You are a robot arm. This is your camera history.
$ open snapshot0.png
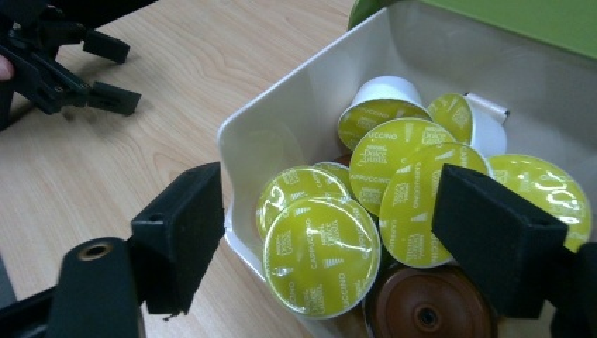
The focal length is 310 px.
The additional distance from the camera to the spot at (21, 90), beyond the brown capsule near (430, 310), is 14.0 cm.
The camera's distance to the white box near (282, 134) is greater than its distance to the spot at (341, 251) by 3.2 cm.
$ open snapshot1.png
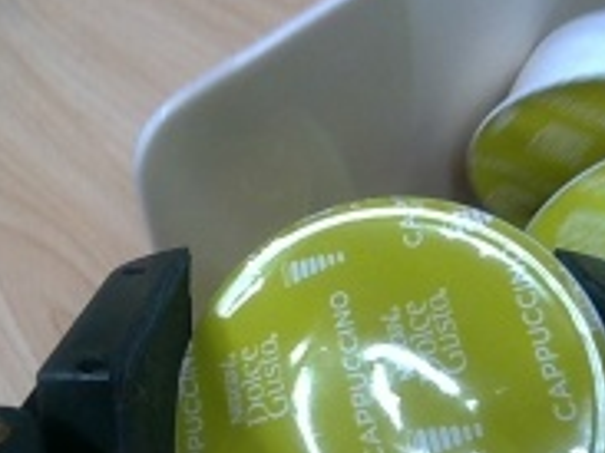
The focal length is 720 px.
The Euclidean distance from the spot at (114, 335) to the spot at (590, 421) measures 5.2 cm.
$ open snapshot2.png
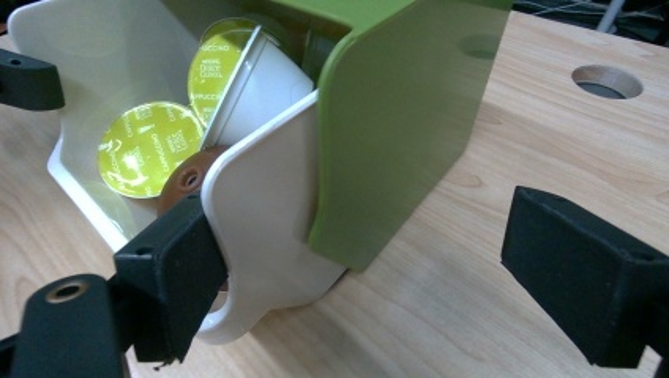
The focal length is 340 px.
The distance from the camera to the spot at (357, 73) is 8.8 cm.
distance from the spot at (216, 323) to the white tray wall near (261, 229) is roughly 3.6 cm
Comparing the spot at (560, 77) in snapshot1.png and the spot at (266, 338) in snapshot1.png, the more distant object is the spot at (560, 77) in snapshot1.png.
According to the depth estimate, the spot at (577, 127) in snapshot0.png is 15.0 cm from the camera.
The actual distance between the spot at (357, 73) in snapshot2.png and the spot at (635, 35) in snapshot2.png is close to 195.7 cm.
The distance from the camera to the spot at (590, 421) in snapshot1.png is 7.6 cm.
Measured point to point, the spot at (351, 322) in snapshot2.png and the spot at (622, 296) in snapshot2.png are 12.0 cm apart.
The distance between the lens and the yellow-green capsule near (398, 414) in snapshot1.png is 8.1 cm.
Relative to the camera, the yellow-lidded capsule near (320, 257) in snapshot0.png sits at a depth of 13.0 cm.
